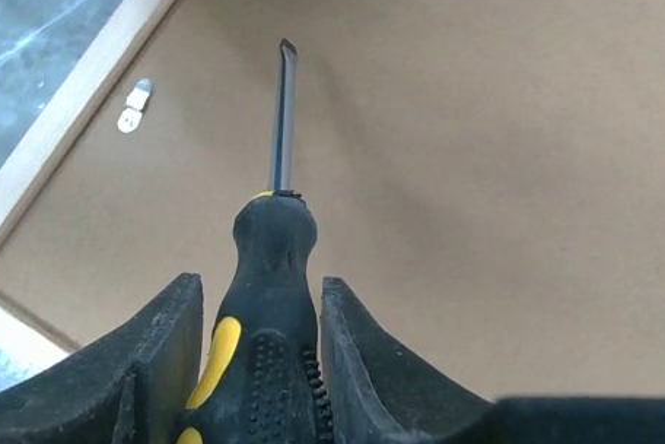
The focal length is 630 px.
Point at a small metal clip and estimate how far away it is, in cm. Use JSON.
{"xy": [139, 97], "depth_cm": 28.4}
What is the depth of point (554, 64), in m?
0.283
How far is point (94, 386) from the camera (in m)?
0.075
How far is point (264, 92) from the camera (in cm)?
28.2
